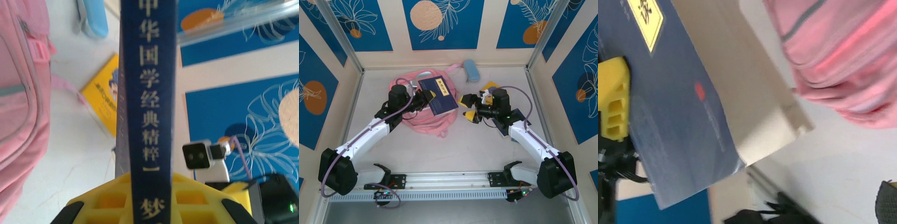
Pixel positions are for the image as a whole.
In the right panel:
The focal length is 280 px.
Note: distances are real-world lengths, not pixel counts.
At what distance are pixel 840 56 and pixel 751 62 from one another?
0.195 m

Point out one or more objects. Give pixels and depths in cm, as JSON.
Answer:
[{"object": "student bag", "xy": [850, 8], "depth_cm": 24.5}, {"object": "book", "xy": [672, 80], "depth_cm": 13.8}]

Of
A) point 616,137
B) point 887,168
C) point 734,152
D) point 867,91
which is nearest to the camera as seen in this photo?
point 734,152

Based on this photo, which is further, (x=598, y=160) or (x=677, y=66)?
(x=598, y=160)

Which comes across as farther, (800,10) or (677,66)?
(800,10)

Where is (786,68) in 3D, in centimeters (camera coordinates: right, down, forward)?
(7.1, -8.1, 52.3)

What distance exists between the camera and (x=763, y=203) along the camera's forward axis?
761 millimetres

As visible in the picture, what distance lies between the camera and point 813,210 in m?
0.512

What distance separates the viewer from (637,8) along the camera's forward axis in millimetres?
148

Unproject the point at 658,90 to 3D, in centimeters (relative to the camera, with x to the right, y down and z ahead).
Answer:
(-5.0, -1.2, 15.4)

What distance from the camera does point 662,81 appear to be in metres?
0.147

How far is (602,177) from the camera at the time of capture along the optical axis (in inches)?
10.64

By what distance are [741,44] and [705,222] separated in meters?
0.799

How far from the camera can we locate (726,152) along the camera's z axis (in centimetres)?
11.6

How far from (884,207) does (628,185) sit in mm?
753

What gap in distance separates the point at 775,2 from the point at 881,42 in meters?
0.197

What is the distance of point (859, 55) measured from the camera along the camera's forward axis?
25.3cm

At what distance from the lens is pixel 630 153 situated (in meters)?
0.233
